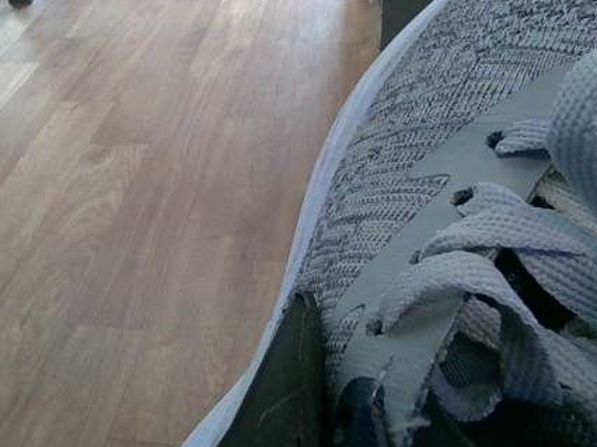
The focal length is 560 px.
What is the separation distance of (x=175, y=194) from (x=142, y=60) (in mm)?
437

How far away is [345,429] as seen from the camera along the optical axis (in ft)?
0.232

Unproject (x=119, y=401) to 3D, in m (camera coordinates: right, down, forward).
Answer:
(-0.201, 0.200, 0.631)

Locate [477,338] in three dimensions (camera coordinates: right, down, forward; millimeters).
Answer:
(25, 16, 81)

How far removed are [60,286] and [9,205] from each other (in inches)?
8.23

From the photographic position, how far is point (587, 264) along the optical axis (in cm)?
8.0

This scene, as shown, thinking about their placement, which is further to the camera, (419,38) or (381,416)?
(419,38)

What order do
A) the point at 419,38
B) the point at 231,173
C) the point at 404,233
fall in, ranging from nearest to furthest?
the point at 404,233 < the point at 419,38 < the point at 231,173

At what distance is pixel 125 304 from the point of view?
0.716 metres

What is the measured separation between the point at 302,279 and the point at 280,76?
98.8cm

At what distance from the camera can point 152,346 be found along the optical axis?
0.675m

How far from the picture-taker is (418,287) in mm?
76

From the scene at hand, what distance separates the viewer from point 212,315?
2.288ft

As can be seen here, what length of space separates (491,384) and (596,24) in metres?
0.078

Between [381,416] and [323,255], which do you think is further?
[323,255]

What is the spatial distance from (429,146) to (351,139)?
25 millimetres

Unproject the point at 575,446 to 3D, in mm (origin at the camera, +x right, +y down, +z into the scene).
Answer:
(37, 30, 79)

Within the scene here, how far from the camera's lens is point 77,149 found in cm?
93.6

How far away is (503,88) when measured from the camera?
11.0 cm

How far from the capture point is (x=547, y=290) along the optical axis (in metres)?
0.081

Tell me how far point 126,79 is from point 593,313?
111.7 cm

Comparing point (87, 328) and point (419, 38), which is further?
point (87, 328)

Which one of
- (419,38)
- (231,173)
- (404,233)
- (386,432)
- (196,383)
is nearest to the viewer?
(386,432)
